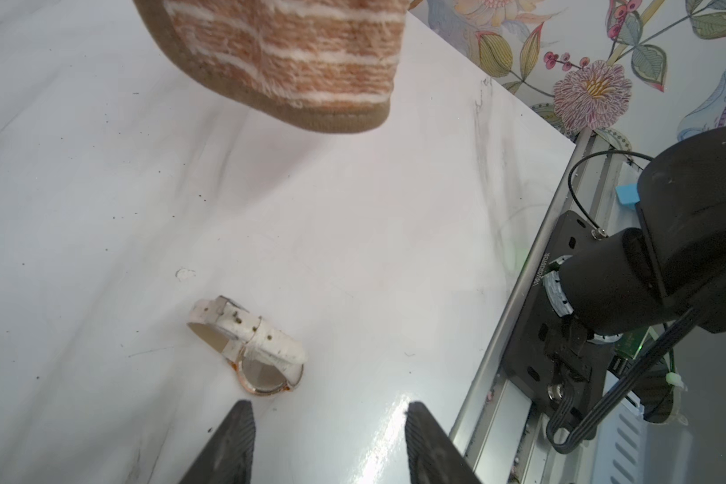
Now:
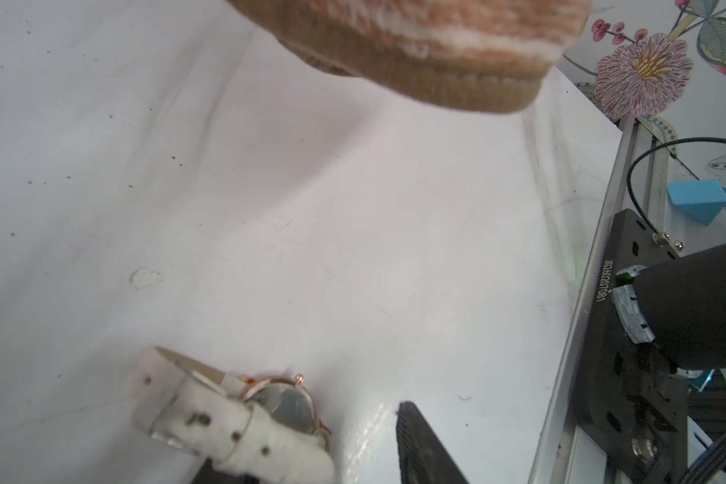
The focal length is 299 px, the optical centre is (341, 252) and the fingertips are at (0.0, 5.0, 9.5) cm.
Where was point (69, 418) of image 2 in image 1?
[144, 356]
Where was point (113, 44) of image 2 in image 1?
[158, 122]
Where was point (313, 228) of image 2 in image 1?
[296, 237]
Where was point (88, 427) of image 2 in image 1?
[155, 362]
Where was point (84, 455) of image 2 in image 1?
[154, 378]
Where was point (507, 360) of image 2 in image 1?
[447, 329]
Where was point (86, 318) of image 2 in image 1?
[150, 298]
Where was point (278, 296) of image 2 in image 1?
[272, 284]
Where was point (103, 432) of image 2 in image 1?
[163, 365]
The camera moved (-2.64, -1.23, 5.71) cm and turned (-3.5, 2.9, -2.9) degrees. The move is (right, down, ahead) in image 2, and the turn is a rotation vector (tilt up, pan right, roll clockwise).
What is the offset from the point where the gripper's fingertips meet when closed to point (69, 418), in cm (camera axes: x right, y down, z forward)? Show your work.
Same point in image 1: (144, 356)
Lens distortion: small
With the camera's turn undone = (144, 356) rotated by (3.5, -2.9, 2.9) degrees = (121, 329)
Parallax in y = 329 - 418 = -89 px
Pixels from centre = 329 - 252 = 77 px
Depth = (focal length * move down - pixels from centre * move ahead) / parallax = (299 * (-1.23) - 77 * 5.71) / (-89) = (-367.77 - 439.67) / (-89) = -807.44 / (-89) = 9.1 cm
Right of the camera ≈ -8.3 cm
Down from the camera ≈ 4.7 cm
From the fingertips = (right, down, depth) - fingertips = (-8.3, 4.7, 9.1) - (0.0, 5.0, 9.5) = (-8.3, -0.3, -0.4) cm
Would the fingertips close on that exact spot? no
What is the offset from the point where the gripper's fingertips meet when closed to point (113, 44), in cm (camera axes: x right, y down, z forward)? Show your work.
Same point in image 1: (158, 122)
Lens distortion: small
With the camera's turn undone = (158, 122) rotated by (3.5, -2.9, 2.9) degrees = (138, 85)
Parallax in y = 85 - 44 = 41 px
Pixels from centre = 85 - 252 = -167 px
Depth = (focal length * move down - pixels from centre * move ahead) / parallax = (299 * (-1.23) - (-167) * 5.71) / 41 = (-367.77 - (-953.57)) / 41 = 585.8 / 41 = 14.3 cm
Right of the camera ≈ -10.9 cm
Down from the camera ≈ -9.3 cm
From the fingertips = (right, down, depth) - fingertips = (-10.9, -9.3, 14.3) - (0.0, 5.0, 9.5) = (-10.9, -14.3, 4.8) cm
Would the fingertips close on that exact spot? no
